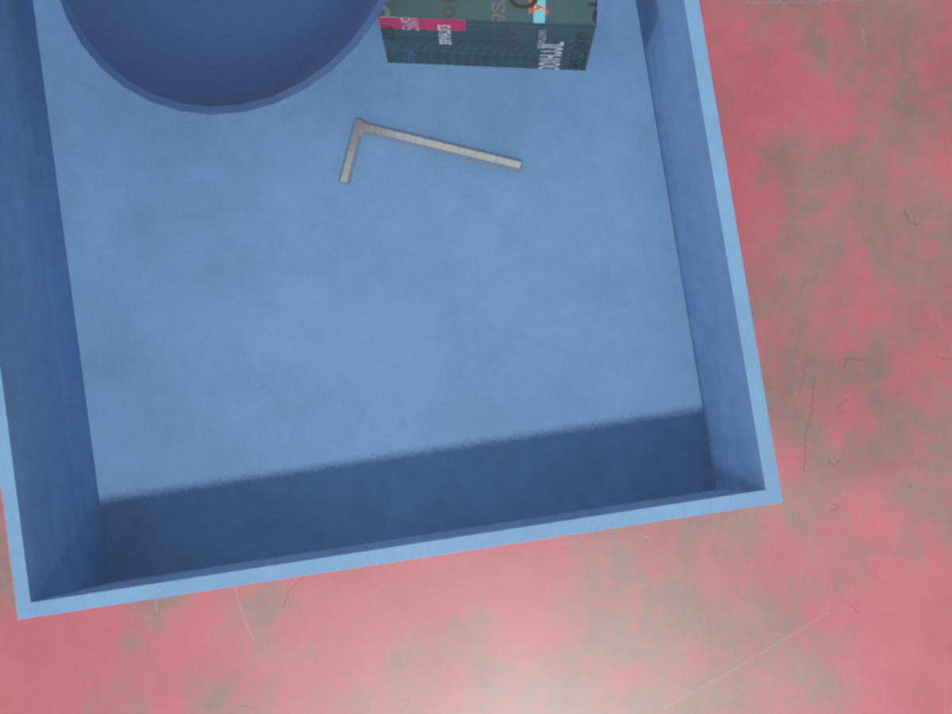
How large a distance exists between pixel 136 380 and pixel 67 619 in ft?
0.334

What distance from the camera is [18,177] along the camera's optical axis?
2.015 feet

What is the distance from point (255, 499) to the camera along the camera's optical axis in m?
0.664

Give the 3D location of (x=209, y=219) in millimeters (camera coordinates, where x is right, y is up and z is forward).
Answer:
(-111, 57, 674)

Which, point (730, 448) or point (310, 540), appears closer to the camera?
point (730, 448)

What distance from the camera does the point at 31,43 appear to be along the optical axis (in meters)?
0.667

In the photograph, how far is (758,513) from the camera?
666 mm

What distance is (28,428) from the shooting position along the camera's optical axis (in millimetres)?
574

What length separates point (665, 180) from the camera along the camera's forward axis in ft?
2.211

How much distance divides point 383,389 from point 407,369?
0.013m

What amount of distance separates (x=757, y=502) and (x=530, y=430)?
0.462 ft

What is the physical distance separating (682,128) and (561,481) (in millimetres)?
154

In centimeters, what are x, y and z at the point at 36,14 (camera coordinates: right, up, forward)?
(-18.5, 14.4, 68.1)

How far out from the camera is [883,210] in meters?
0.676

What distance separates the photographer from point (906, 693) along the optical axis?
0.659 metres

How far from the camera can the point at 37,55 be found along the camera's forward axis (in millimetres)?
675

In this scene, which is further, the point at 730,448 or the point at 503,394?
the point at 503,394

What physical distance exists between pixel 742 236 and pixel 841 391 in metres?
0.076

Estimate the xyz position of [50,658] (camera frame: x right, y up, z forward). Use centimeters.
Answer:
(-17.4, -12.3, 66.2)

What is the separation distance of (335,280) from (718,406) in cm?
16.7
